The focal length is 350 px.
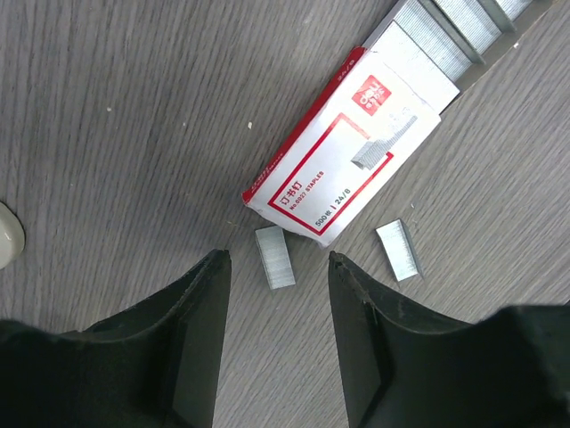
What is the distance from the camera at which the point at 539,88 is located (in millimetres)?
134

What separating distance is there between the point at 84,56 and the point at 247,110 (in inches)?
2.18

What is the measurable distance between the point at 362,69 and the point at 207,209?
0.261ft

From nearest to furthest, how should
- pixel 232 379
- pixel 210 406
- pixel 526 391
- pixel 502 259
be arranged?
pixel 526 391
pixel 210 406
pixel 502 259
pixel 232 379

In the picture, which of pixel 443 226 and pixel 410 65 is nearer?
pixel 410 65

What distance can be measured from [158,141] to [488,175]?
0.452ft

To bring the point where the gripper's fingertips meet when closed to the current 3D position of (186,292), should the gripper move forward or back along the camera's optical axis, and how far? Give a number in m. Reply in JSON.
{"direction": "back", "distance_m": 0.052}

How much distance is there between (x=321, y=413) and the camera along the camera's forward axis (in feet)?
0.746

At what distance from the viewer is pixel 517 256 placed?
0.176m

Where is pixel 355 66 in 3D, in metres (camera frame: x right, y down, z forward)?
(0.023, -0.049, 0.113)

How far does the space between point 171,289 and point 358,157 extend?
78 millimetres

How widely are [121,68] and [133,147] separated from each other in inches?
1.08

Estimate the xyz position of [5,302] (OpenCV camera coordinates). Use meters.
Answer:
(-0.128, 0.040, 0.158)

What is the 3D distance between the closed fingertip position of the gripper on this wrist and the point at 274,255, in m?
0.009

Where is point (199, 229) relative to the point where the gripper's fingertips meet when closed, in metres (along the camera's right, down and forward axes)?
(-0.033, -0.012, 0.000)

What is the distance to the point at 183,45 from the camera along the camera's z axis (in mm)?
114

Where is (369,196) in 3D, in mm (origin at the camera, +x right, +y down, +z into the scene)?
(32, -8, 136)

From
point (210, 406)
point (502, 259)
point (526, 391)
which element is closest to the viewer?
point (526, 391)

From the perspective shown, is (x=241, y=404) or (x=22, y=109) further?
(x=241, y=404)

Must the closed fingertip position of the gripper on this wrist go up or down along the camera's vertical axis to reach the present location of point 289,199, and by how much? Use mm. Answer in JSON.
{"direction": "up", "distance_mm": 25}

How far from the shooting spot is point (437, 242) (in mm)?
166

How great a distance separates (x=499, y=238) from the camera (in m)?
0.170

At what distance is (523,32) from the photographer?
122 millimetres

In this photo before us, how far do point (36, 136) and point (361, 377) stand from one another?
133 mm

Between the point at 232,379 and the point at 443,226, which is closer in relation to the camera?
the point at 443,226

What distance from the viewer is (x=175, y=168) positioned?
5.32 inches

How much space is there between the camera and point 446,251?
170 millimetres
